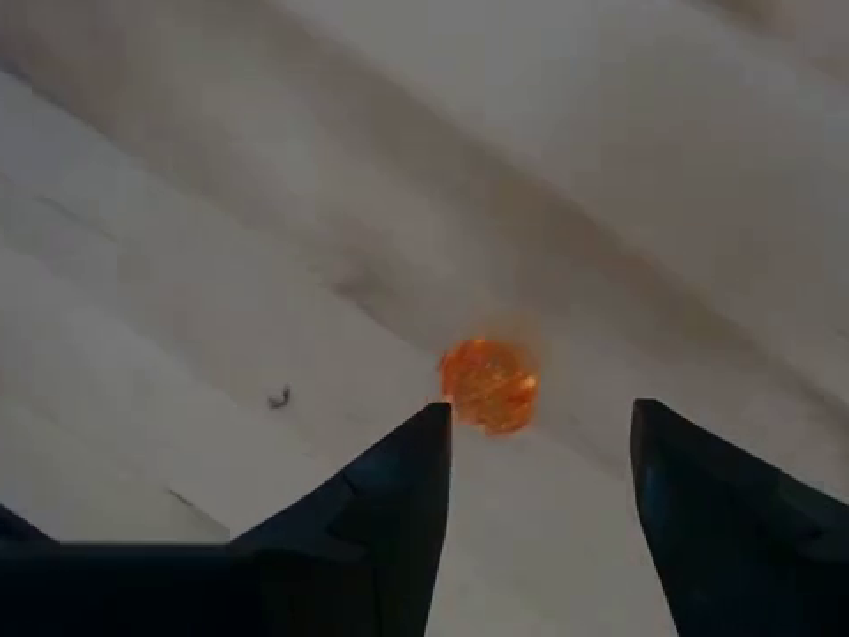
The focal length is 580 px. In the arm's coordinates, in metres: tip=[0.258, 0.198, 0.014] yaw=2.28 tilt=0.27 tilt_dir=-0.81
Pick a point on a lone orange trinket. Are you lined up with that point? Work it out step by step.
Lone orange trinket: pixel (485, 388)
Going straight down, the gripper lands at: (564, 365)
Offset right in the image ~ -0.018 m
Offset up in the image ~ -0.007 m
Image right, in the arm's axes = (cos(yaw), sin(yaw)) = (cos(2.28), sin(2.28)) = (-0.651, 0.759)
Image up, in the arm's axes = (-sin(yaw), cos(yaw)) = (-0.759, -0.651)
Move = offset right * image right + offset up * image up = -0.018 * (-0.651, 0.759) + (-0.007) * (-0.759, -0.651) = (0.017, -0.009) m
New position = tip + move = (0.258, 0.198) + (0.017, -0.009) = (0.275, 0.189) m
Length of the move = sqrt(0.017**2 + (-0.009)**2) = 0.019 m
Lined up (within 0.02 m)? 0.019 < 0.02, so yes
